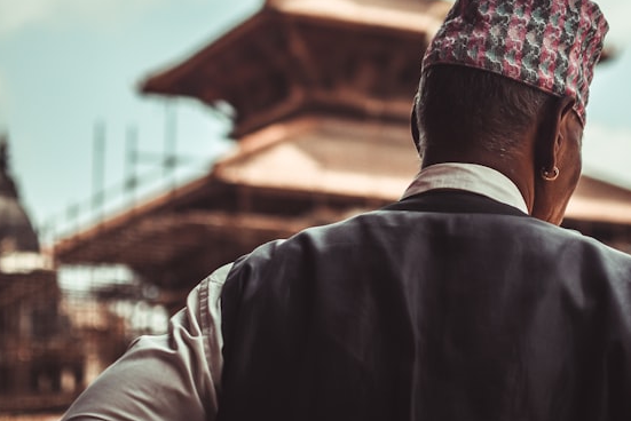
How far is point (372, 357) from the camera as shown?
5.33ft

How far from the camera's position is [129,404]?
1.64 meters

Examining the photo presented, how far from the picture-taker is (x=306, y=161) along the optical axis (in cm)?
1820

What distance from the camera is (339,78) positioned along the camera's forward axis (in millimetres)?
20354

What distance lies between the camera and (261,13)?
19435mm

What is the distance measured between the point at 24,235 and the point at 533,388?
157ft

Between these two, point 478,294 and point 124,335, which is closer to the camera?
point 478,294

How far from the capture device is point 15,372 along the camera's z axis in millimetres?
25245

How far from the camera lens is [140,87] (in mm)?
23522

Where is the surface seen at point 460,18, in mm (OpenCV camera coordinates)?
(187, -247, 1814)

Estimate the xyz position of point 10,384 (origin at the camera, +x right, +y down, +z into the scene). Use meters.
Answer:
(-6.95, 3.99, 33.05)

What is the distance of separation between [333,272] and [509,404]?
27 cm

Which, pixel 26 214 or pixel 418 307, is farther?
pixel 26 214

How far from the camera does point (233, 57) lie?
70.7 ft

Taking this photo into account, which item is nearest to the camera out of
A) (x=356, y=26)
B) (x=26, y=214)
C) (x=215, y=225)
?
(x=215, y=225)

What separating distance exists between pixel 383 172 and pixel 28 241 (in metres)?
30.7

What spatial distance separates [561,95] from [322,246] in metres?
0.36

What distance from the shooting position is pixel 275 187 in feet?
57.0

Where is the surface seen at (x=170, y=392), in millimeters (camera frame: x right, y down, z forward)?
(-167, 210, 1653)

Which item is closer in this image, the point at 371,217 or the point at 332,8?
the point at 371,217

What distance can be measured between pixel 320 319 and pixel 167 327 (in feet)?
0.60

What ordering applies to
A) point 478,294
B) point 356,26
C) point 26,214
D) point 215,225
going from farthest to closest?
point 26,214
point 356,26
point 215,225
point 478,294

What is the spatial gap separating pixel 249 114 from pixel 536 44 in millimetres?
20844
